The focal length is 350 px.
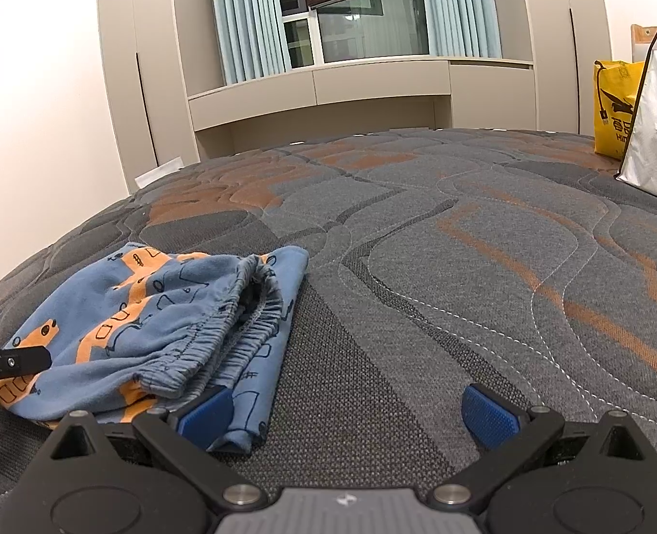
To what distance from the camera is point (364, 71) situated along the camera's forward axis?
157.8 centimetres

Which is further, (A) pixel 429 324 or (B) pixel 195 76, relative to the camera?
(B) pixel 195 76

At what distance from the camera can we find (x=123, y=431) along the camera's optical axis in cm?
7.6

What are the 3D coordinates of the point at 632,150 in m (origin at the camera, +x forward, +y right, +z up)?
(0.435, 0.527, 0.226)

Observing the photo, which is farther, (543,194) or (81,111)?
(81,111)

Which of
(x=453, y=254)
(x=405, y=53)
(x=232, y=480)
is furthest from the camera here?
(x=405, y=53)

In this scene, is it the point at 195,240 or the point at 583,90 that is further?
the point at 583,90

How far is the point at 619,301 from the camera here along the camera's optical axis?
18.9cm

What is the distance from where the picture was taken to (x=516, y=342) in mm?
177

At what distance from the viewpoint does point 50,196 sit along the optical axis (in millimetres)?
1381

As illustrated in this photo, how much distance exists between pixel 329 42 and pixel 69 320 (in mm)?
2542

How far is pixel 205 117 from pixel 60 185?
0.866 metres

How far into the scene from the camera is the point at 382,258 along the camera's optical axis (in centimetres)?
29.7

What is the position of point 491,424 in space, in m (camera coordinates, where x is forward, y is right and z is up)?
(0.097, 0.051, -0.049)

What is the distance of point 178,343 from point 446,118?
1886 millimetres

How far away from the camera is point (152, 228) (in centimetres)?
54.0

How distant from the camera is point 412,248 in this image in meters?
0.304

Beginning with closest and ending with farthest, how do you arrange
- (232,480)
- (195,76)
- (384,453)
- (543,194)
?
(232,480)
(384,453)
(543,194)
(195,76)

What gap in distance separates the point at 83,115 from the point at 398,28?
84.34 inches

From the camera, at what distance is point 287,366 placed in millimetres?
180

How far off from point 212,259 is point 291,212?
0.818 ft

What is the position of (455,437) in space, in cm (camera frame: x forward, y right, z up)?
(12.6, 5.1, -6.8)

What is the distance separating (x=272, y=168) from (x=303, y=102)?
3.511 feet
